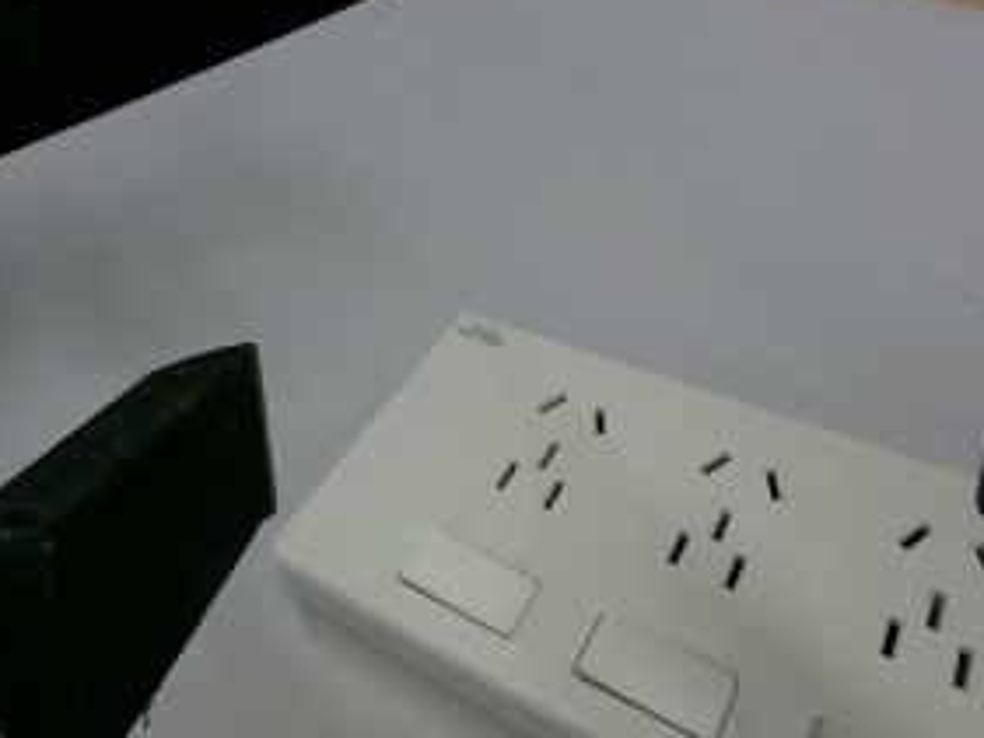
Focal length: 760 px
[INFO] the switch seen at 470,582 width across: 12 millimeters.
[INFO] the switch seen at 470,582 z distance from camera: 164 millimeters.
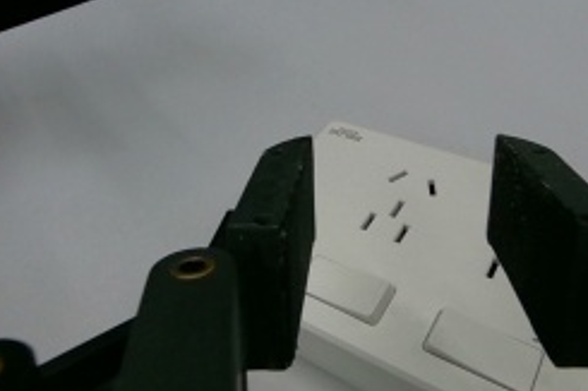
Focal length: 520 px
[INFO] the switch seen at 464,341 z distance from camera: 142 millimeters.
